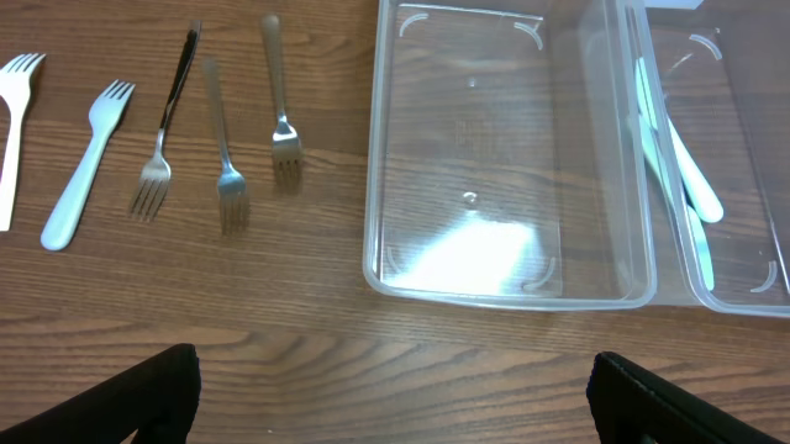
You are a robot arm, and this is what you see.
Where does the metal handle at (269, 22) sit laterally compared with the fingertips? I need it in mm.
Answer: 124 mm left.
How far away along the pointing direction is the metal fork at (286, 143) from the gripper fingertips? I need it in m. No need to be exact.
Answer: 0.28 m.
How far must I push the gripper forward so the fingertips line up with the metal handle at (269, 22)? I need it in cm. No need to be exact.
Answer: 37 cm.
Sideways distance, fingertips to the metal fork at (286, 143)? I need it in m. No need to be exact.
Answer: 0.10 m left.
